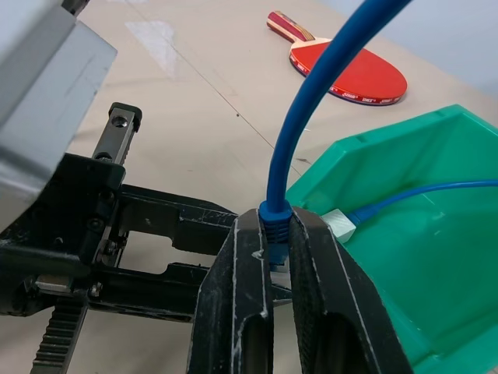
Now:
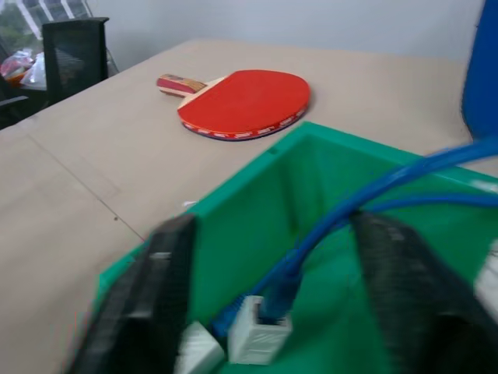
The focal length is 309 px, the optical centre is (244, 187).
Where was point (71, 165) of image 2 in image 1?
[184, 53]
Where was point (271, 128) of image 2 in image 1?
[373, 101]
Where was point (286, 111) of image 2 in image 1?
[388, 92]
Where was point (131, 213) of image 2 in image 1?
[253, 117]
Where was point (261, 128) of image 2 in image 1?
[365, 97]
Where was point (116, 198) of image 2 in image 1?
[236, 99]
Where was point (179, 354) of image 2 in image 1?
on the gripper
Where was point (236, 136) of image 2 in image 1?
[343, 94]
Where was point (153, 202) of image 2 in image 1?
[273, 117]
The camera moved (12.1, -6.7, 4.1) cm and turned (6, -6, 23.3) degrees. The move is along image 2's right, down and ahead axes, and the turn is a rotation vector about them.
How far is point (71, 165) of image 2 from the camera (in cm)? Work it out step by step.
Same point in image 1: (184, 53)
Lens distortion: small
Corrected for the turn = (184, 53) rotated by (-6, 6, -23.3) degrees = (179, 118)
Disparity in x = 179 − 71 = 108 px
Pixels from centre = 179 − 244 = -65 px
Depth = (focal length × move right − pixels from centre × move ahead) / disparity = (309 × 12.1 − (-65) × 4.1) / 108 = (3738.9 − (-266.5)) / 108 = 4005.4 / 108 = 37.1 cm
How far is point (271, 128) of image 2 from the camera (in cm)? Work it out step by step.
Same point in image 1: (373, 101)
Lens distortion: small
Corrected for the turn = (373, 101) rotated by (-6, 6, -23.3) degrees = (367, 81)
Disparity in x = 367 − 271 = 96 px
Pixels from centre = 367 − 244 = 123 px
Depth = (focal length × move right − pixels from centre × move ahead) / disparity = (309 × 12.1 − 123 × 4.1) / 96 = (3738.9 − 504.3) / 96 = 3234.6 / 96 = 33.7 cm
